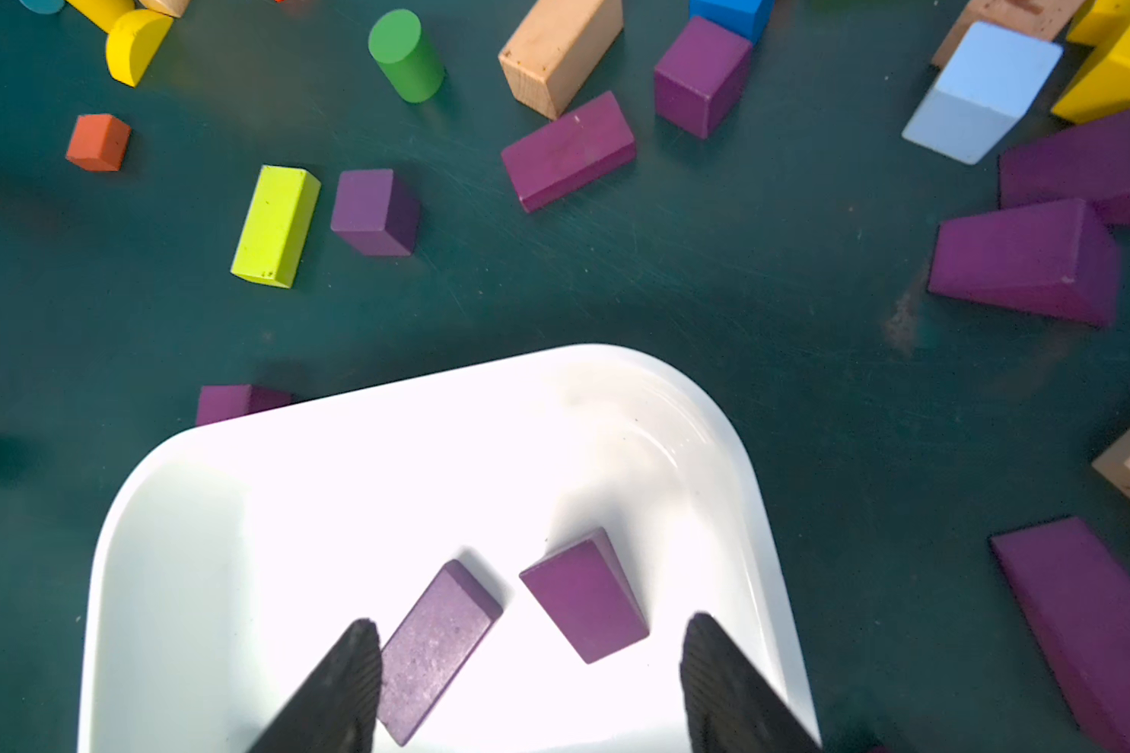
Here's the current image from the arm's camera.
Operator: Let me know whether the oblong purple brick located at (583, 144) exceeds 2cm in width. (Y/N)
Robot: Y
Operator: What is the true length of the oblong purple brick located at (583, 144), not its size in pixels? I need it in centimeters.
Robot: Approximately 6cm
